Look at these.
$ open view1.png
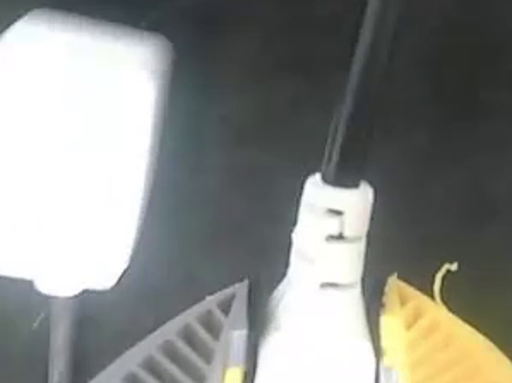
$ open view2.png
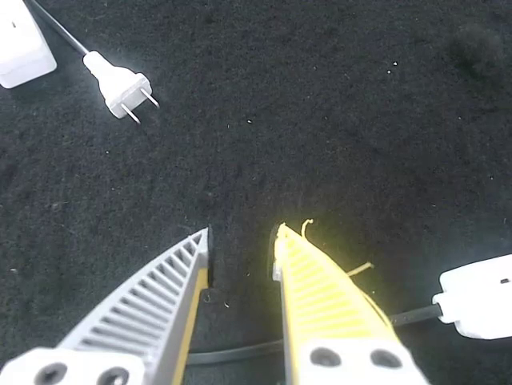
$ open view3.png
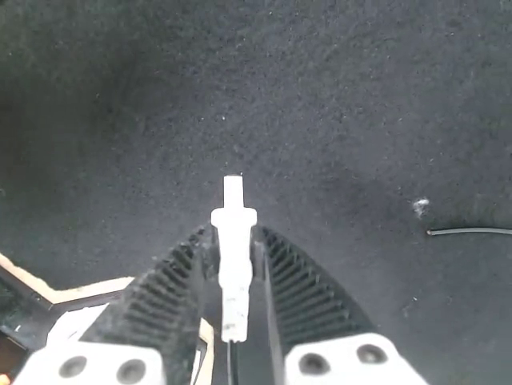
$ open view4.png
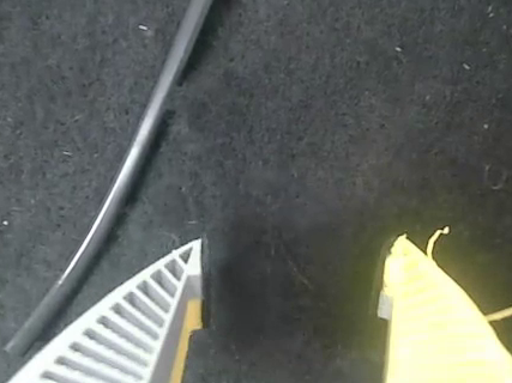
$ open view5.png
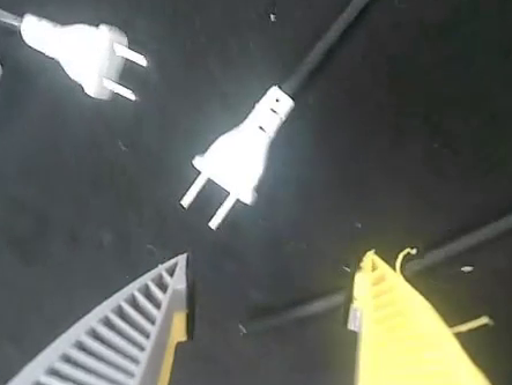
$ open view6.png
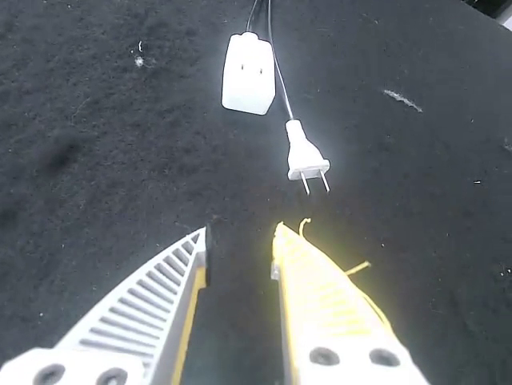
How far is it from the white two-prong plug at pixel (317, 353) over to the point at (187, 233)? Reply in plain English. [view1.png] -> Between the white two-prong plug at pixel (317, 353) and the point at (187, 233), the distance is 7.9 centimetres.
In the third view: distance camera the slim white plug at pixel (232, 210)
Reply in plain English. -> Seen from the camera, the slim white plug at pixel (232, 210) lies at a depth of 12.8 centimetres.
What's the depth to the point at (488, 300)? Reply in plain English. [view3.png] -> The depth of the point at (488, 300) is 24.9 centimetres.
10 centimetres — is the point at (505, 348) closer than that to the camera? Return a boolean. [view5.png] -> false
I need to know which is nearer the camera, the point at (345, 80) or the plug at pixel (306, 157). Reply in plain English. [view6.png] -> In the comparison between the point at (345, 80) and the plug at pixel (306, 157), the closer to the camera is the plug at pixel (306, 157).
